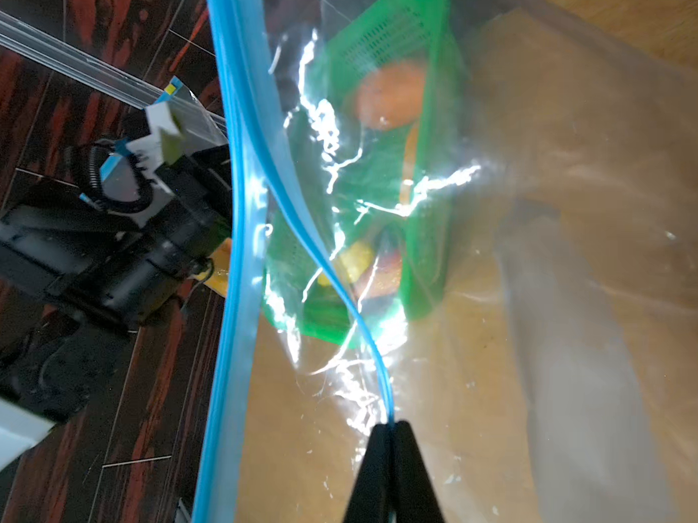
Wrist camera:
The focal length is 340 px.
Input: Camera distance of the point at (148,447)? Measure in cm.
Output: ~73 centimeters
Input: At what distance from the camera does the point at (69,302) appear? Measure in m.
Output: ~0.28 meters
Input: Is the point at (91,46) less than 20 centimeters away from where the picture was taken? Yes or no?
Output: No
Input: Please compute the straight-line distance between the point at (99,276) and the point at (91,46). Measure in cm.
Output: ~53 centimeters
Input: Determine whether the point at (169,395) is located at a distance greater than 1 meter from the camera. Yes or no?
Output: No
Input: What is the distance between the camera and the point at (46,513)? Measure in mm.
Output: ~641 millimeters
